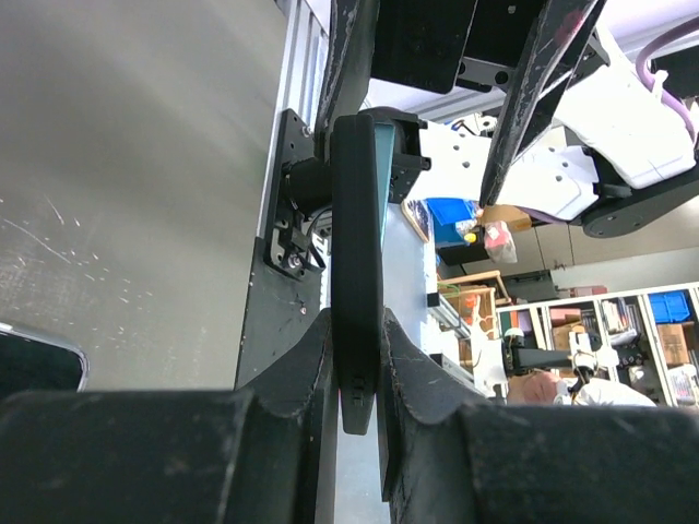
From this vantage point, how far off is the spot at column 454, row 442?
3.8 cm
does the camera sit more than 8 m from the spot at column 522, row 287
No
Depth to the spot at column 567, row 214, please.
43.7 cm
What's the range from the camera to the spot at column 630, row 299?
323.3 cm
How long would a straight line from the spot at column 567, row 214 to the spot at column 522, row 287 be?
454.0 cm
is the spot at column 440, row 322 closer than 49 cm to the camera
No
